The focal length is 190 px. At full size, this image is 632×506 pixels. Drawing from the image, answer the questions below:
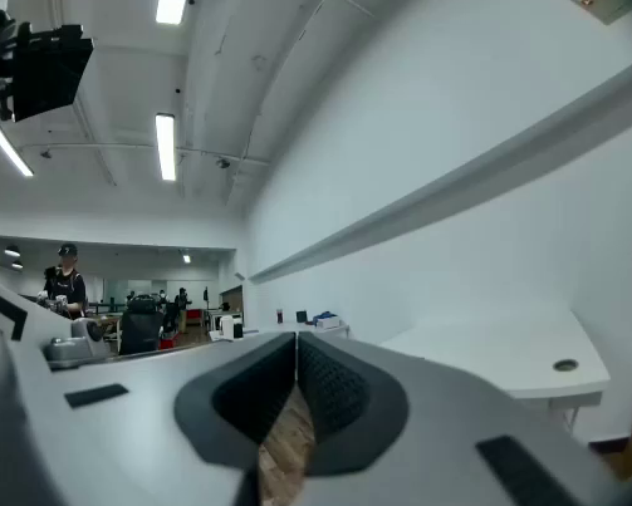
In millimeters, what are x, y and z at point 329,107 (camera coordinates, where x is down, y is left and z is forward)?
(-1325, -159, 1465)

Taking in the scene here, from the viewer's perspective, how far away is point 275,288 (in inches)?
109.10

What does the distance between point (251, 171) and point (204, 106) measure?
49.95 inches

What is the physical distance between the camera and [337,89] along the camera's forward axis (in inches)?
53.60

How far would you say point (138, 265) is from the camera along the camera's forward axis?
4.302 meters

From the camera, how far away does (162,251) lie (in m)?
4.809

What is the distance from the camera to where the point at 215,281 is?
5.620 metres

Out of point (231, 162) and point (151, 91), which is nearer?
point (151, 91)

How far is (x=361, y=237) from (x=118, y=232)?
4.068 metres

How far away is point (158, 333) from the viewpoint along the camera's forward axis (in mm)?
1514

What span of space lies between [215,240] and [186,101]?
2.517 metres

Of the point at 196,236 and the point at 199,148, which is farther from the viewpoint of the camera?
the point at 196,236

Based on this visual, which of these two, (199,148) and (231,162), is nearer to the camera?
(199,148)

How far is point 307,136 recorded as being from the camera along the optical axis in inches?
70.38

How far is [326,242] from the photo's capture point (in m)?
1.677

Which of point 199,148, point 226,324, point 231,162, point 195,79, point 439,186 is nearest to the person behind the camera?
point 439,186

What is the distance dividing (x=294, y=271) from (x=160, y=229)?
278.9 centimetres

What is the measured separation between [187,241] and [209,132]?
80.53 inches

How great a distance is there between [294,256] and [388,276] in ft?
3.608

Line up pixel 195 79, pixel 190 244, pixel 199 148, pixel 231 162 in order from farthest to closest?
pixel 190 244 → pixel 231 162 → pixel 199 148 → pixel 195 79

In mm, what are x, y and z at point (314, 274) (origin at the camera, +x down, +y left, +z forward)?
(219, 11, 1946)

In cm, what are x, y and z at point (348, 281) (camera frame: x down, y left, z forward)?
(23.6, -26.7, 154.8)

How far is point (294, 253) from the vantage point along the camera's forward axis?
77.38 inches
